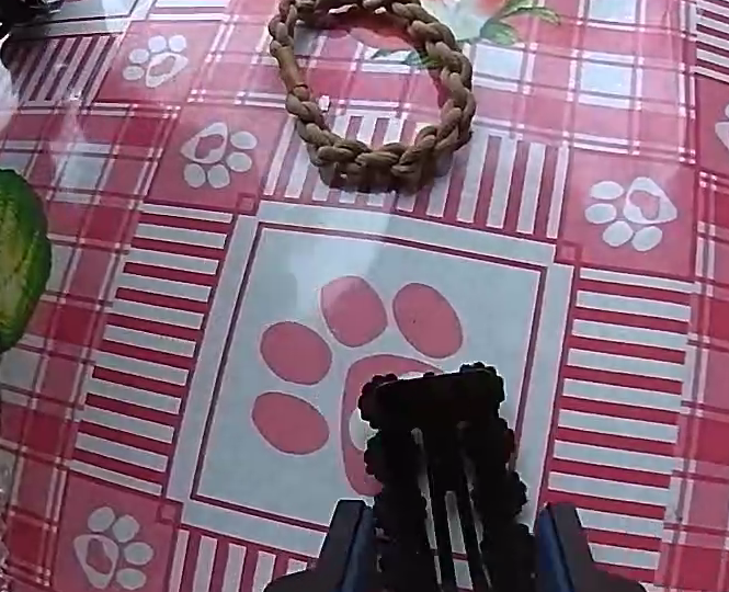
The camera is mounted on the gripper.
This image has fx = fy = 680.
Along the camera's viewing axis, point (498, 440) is 12.3cm out.
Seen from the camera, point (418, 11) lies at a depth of 15.7cm.
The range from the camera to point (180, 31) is 17.6cm.
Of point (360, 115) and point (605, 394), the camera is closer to point (605, 394).
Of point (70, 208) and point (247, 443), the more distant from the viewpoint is point (70, 208).
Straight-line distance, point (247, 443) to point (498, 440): 5.1cm.
